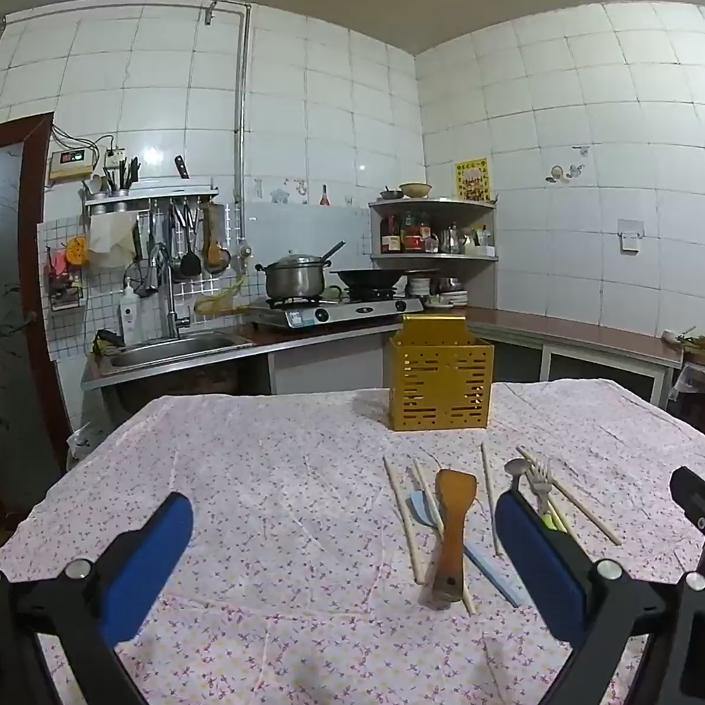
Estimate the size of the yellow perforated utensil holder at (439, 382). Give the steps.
Actual size ≈ 18.2 cm
Edge pixels: (441, 429), (442, 314)
Size in the image = √((442 − 441)² + (429 − 314)²) = 115 px
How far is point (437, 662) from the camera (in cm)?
18.4
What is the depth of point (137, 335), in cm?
134.8
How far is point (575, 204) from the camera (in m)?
1.424
